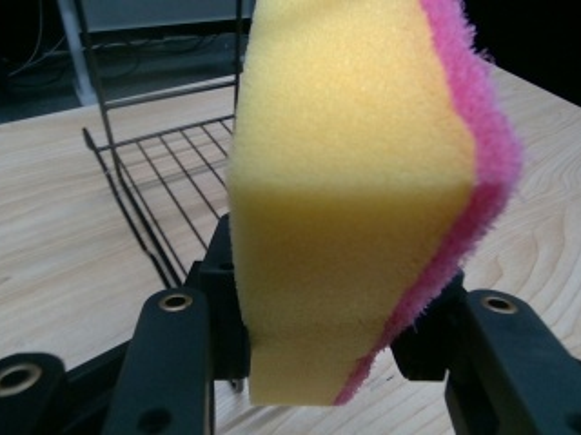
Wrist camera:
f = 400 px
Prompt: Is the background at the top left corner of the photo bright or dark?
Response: The background at the top left corner is dark.

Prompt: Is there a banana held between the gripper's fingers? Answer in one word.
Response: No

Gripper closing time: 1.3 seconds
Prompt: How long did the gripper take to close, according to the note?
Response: The gripper took 1.3 seconds to close.

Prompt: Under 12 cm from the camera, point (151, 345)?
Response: yes

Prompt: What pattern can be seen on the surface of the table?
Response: Light wood grain

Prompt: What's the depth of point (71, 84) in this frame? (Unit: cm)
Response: 159.8 cm

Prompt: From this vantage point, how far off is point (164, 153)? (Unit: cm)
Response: 34.1 cm

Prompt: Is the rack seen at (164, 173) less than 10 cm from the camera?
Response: no

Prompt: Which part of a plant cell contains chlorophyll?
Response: The chloroplast

